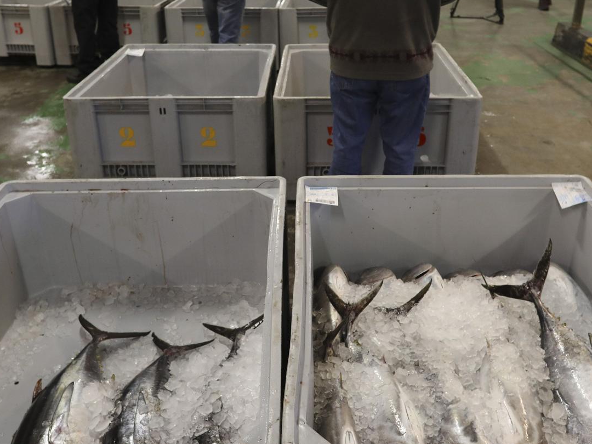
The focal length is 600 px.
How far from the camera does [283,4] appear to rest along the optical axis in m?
5.59

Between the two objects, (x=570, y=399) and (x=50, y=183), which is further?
(x=50, y=183)

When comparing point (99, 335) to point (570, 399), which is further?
point (99, 335)

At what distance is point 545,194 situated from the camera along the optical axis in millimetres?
2176

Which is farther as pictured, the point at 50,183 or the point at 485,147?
the point at 485,147

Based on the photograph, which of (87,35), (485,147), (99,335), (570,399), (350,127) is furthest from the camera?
(87,35)

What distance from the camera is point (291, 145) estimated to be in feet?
10.3

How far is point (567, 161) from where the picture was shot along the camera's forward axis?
13.5 feet

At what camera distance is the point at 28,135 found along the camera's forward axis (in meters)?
4.52

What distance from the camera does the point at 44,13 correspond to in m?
5.69

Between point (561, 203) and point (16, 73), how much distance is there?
559 centimetres

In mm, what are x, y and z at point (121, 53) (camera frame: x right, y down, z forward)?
(-1138, -1104, 3810)

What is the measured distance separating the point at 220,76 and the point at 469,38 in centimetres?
427

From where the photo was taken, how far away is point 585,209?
210 cm

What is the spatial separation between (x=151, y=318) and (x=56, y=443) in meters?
0.66

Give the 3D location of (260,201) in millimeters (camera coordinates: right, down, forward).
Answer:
(-126, -76, 2101)

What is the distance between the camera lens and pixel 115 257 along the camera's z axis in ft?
7.46

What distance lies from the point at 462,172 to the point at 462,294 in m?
1.23

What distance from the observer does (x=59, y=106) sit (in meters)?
5.09

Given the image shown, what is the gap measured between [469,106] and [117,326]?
6.41 feet

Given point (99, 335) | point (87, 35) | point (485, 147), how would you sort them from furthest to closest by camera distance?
point (87, 35), point (485, 147), point (99, 335)

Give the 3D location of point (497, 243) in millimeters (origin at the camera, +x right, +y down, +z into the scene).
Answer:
(761, 78, 2265)

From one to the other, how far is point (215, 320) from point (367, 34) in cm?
133
